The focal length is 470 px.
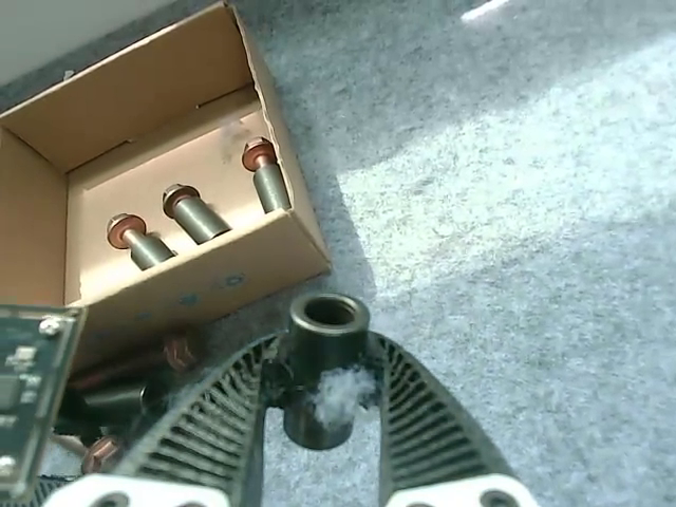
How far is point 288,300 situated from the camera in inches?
8.78

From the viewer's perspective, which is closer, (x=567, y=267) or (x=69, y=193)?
(x=567, y=267)

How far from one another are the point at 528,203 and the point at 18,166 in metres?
0.279

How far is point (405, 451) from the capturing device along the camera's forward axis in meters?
0.086

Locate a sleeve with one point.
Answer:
[329, 318]

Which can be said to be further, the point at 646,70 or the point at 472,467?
the point at 646,70

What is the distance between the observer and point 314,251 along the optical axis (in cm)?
20.7

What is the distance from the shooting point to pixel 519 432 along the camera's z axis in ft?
0.563

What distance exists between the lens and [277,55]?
12.08 inches

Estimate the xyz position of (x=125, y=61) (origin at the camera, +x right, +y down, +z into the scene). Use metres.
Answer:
(-0.123, -0.105, 0.261)

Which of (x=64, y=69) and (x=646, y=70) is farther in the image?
(x=64, y=69)

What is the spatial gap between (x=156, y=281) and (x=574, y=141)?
191mm

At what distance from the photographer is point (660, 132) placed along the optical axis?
0.675 ft

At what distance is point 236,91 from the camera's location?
0.297 m

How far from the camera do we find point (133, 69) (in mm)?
265

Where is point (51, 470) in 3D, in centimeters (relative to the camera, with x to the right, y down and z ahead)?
(-14.0, 10.1, 22.2)

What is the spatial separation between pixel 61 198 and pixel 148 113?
7.7 cm

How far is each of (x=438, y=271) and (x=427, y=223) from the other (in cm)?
2.5
